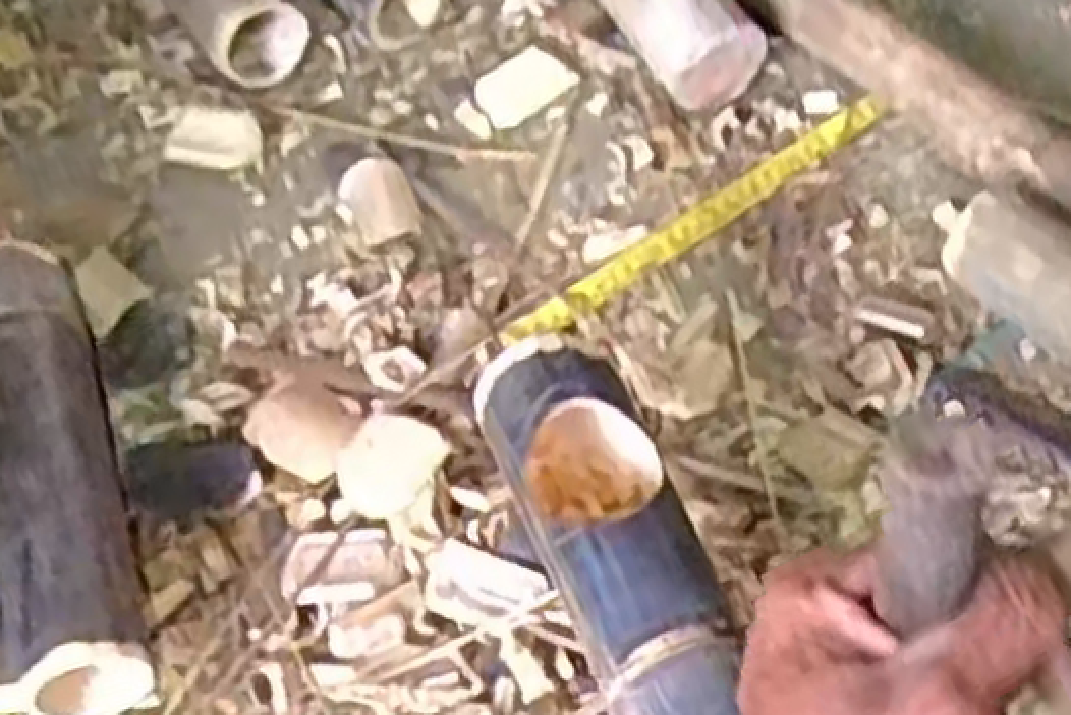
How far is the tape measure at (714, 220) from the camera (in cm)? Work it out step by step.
Endpoints: (506, 344), (879, 104)
Physical size ≈ 24.5 cm
Apparent size = √((879 - 506)² + (344 - 104)²) = 444 px
Focal length ≈ 1470 px
Depth = focal length × physical size / apparent size = 1470 × 24.5 / 444 = 81.1 cm
